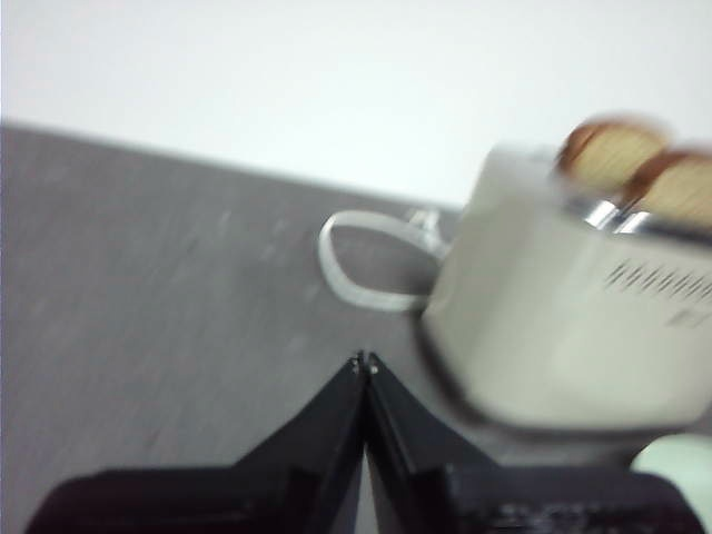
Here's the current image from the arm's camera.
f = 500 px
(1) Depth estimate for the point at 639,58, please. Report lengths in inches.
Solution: 32.0 in.
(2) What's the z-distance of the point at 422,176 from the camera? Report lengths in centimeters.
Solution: 84.6 cm.
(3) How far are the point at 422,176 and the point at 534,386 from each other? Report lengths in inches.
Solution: 21.3 in.
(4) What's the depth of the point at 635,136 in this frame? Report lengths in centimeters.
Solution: 40.7 cm.
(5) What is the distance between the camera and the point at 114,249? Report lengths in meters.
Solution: 0.484 m.
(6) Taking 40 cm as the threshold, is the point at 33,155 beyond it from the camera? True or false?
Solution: True.
